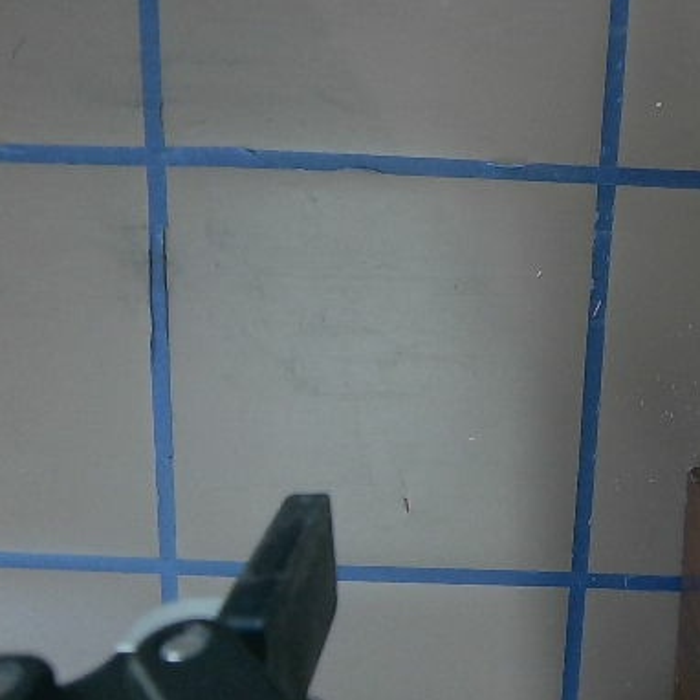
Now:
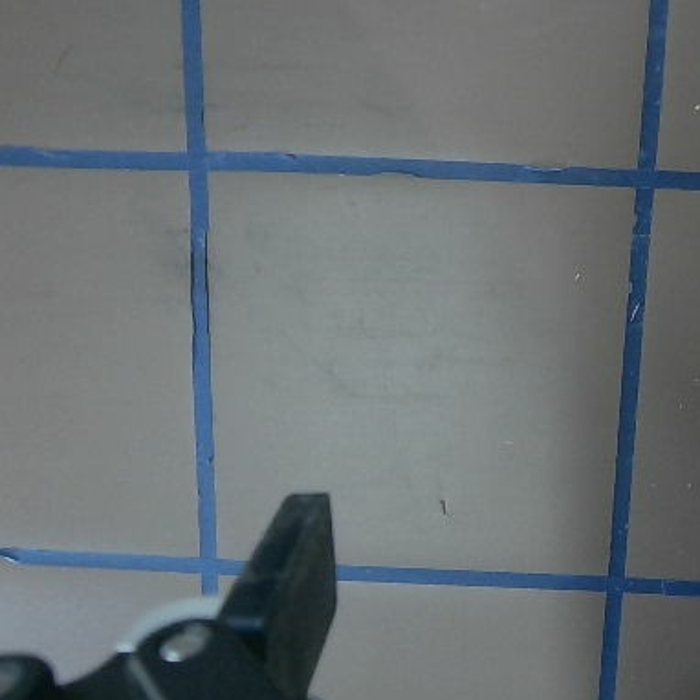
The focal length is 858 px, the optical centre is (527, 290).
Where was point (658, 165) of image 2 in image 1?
[620, 162]
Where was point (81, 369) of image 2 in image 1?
[36, 367]
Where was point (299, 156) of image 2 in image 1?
[259, 152]
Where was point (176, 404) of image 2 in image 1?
[135, 402]
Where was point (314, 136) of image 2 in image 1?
[274, 132]
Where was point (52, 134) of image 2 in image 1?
[6, 129]
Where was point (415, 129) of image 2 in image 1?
[376, 125]
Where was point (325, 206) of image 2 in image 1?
[285, 202]
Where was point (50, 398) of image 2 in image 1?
[4, 397]
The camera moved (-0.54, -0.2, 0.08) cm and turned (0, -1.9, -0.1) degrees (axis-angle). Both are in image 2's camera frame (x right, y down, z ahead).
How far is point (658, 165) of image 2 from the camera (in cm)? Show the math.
Match in image 1: (620, 162)
Lens distortion: small
Without the rotation = (620, 162) rotated by (0, 1.9, 0.1) degrees = (649, 162)
Parallax in x = 649 - 658 = -9 px, too small to triangulate
Depth by eye ≈ 45.3 cm
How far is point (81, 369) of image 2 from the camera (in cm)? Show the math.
Match in image 1: (36, 367)
Lens distortion: small
Without the rotation = (36, 367) rotated by (0, 1.9, 0.1) degrees = (73, 365)
Parallax in x = 73 - 81 = -8 px, too small to triangulate
Depth by eye ≈ 47.8 cm
